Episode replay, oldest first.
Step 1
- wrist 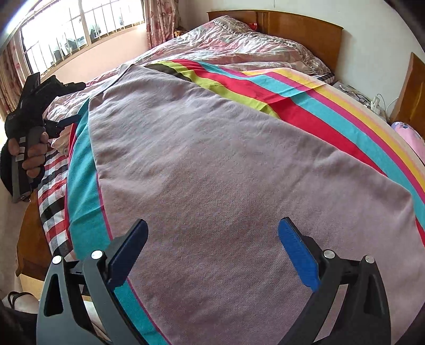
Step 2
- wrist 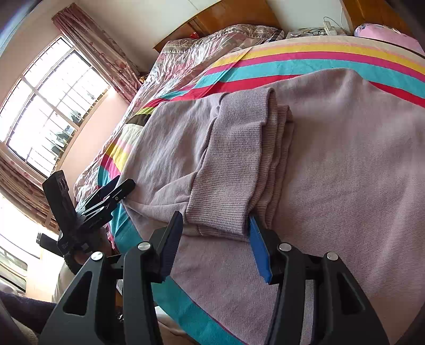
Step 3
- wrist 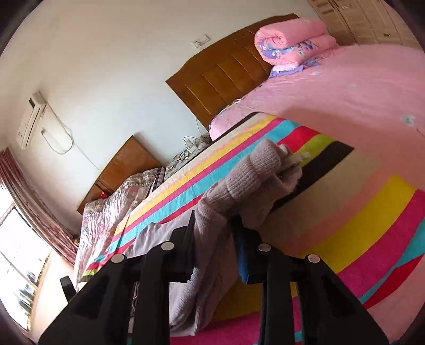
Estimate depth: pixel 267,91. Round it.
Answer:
101cm
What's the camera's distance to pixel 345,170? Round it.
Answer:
18cm
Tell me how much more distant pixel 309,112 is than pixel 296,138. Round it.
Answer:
20cm
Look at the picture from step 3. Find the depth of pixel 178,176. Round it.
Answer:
58cm
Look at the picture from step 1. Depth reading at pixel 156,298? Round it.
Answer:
9cm
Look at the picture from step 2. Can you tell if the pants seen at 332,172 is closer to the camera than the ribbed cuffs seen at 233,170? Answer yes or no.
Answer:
yes
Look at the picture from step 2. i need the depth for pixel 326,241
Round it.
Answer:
8cm
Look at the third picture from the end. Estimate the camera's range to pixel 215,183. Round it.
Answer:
15cm
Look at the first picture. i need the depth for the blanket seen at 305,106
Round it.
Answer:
23cm
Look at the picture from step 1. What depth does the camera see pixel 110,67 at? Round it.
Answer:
133cm
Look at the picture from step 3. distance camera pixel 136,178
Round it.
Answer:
155cm
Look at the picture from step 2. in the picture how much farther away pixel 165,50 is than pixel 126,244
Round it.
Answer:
107cm
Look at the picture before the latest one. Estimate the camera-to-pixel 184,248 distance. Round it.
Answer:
15cm
